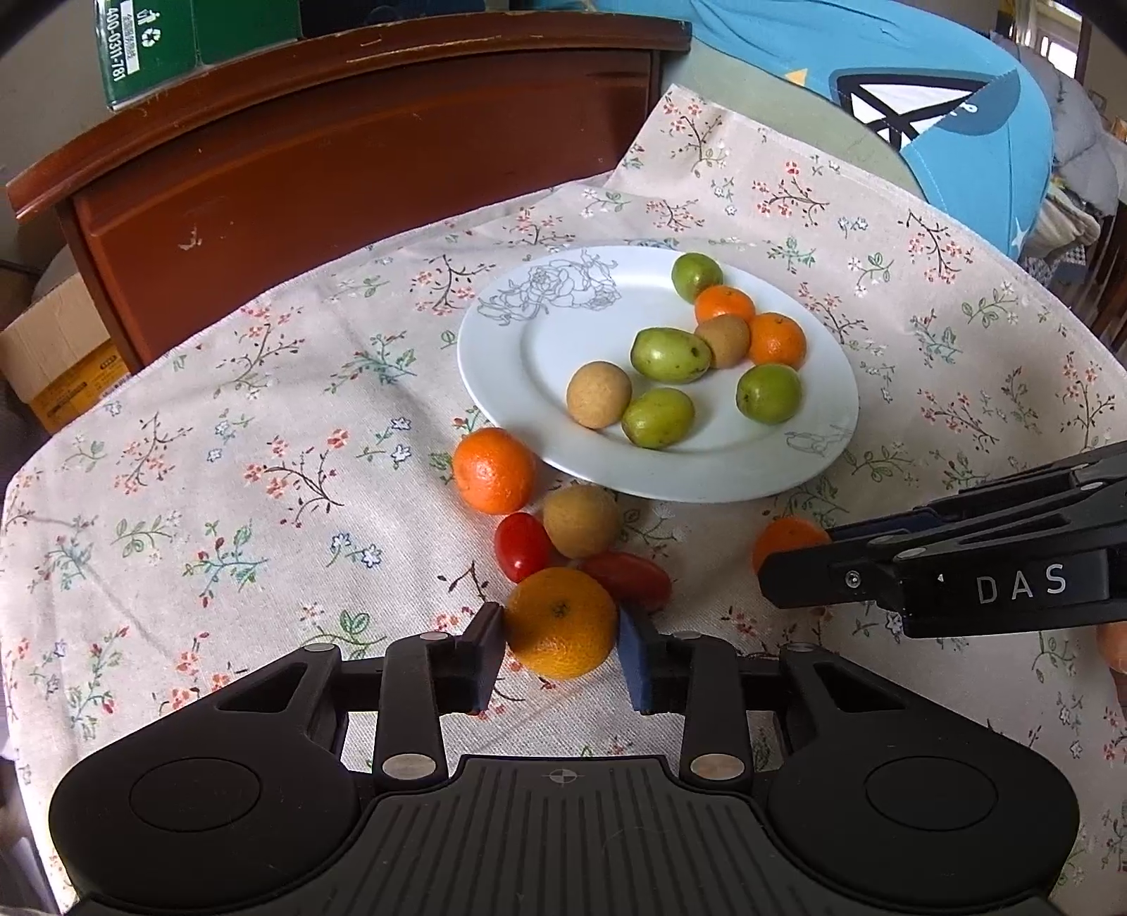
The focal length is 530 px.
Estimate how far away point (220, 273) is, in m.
0.258
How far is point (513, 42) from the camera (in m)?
0.250
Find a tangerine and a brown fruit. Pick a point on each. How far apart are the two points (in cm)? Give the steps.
Tangerine: pixel (561, 621), depth: about 13.8 cm
Brown fruit: pixel (580, 520), depth: about 17.9 cm
Difference across the image: about 2.5 cm
Depth difference = 17.9 - 13.8 = 4.1 cm
Straight-line distance = sqrt(difference across the image^2 + depth difference^2) = sqrt(2.5^2 + 4.1^2) = 4.8 cm
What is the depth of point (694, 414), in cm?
21.7
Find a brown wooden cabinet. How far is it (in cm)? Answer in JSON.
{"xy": [351, 176], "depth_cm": 27.4}
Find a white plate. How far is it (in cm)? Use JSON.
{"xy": [508, 367], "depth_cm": 24.4}
